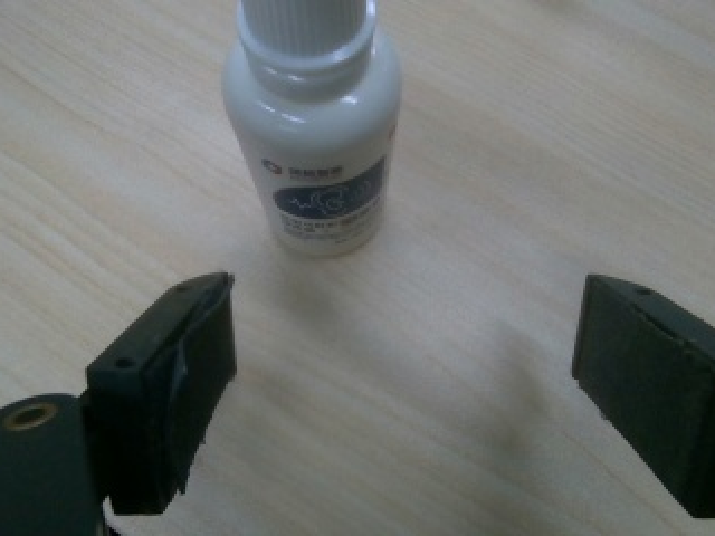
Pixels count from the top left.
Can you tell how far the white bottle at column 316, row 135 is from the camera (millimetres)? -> 75 mm
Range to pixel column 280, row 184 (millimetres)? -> 88 mm
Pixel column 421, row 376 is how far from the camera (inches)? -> 4.6 in
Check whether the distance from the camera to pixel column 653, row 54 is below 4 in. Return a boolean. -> false
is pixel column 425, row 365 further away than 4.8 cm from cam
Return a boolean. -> true
